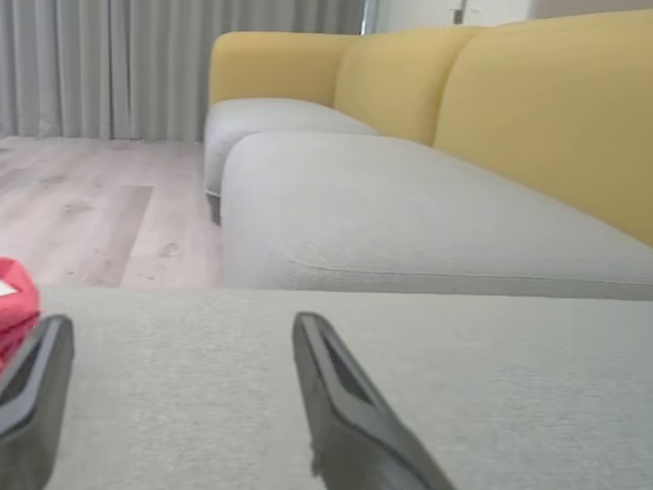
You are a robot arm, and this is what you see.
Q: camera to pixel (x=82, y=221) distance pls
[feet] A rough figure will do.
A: About 6 feet.
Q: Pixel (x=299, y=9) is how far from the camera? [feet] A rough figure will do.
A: About 12 feet.
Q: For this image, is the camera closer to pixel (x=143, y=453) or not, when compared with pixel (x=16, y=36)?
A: Yep.
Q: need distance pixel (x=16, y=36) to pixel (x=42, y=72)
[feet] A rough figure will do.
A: About 1 foot.
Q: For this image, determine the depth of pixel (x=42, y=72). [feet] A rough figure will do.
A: About 11 feet.
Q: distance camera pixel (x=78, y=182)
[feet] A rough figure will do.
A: About 8 feet.
